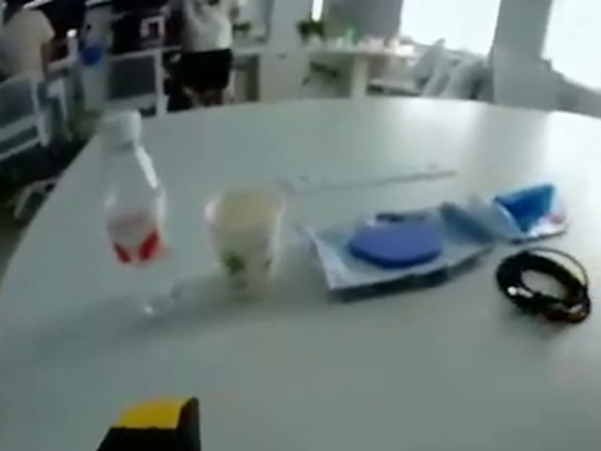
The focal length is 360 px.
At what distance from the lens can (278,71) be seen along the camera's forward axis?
2.912 meters

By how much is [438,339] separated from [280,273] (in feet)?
0.542

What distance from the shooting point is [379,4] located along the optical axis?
167.94 inches

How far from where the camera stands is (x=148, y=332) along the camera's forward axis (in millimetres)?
291

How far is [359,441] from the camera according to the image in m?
0.201

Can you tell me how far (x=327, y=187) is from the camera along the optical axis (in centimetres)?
51.9

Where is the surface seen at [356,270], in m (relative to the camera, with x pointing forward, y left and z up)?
(0.353, -0.055, -0.044)

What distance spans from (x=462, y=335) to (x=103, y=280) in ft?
1.215

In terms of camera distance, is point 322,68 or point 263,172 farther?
point 322,68

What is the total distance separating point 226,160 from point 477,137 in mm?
589

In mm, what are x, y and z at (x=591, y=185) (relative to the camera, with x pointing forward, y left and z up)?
(565, -599, 98)

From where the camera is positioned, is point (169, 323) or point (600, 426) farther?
point (169, 323)

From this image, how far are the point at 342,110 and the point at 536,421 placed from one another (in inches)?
34.60

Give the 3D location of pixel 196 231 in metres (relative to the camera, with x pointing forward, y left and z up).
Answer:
(0.428, 0.130, -0.005)

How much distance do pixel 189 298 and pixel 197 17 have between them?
2490mm

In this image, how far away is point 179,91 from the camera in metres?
2.320

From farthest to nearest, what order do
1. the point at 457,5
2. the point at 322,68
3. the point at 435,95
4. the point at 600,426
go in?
the point at 322,68 > the point at 457,5 > the point at 435,95 > the point at 600,426

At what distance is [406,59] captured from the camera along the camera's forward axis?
3.042 meters

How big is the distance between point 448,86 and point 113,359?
2.463m

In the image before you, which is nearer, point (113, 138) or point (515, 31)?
point (113, 138)

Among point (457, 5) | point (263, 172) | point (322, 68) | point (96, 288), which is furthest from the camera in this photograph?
point (322, 68)

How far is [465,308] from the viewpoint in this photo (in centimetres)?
29.9

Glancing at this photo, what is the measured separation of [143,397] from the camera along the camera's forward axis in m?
0.234
